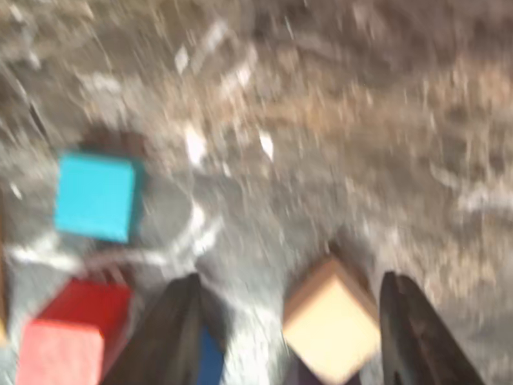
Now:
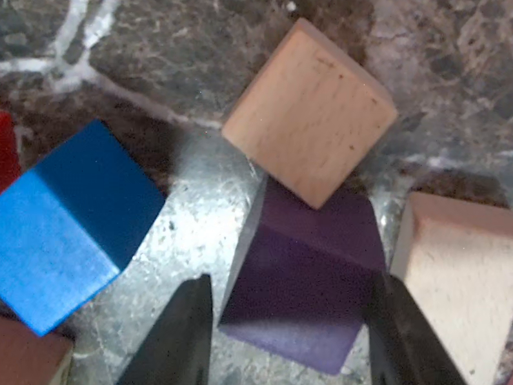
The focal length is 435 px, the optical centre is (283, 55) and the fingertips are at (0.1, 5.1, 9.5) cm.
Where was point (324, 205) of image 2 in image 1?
out of view
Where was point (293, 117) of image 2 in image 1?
[325, 330]
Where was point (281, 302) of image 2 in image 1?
out of view
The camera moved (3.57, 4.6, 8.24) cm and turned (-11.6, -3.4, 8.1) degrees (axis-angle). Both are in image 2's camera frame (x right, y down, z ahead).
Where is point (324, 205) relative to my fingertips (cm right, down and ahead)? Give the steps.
Match in image 1: out of view, so can't triangulate
Depth by eye ~ 11.0 cm
Right of the camera ~ 1.0 cm
Down from the camera ~ 3.5 cm
From the fingertips = (right, down, depth) - fingertips = (1.0, 3.5, 11.0) - (0.1, 5.1, 9.5) = (0.9, -1.6, 1.5) cm
Between the fingers? no
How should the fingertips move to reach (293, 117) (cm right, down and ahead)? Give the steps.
Match in image 1: (325, 330)
Lens distortion: small, but non-square pixels can throw off triangulation
Depth by eye ~ 9.8 cm
Right of the camera = (x - centre x) * depth / focal length = (293 - 283) * 9.8 / 435 = 0.2 cm
Down from the camera = (y - centre y) * depth / focal length = (117 - 55) * 9.8 / 435 = 1.4 cm
From the fingertips = (right, down, depth) - fingertips = (0.2, 1.4, 9.8) - (0.1, 5.1, 9.5) = (0.1, -3.7, 0.3) cm
Between the fingers? no
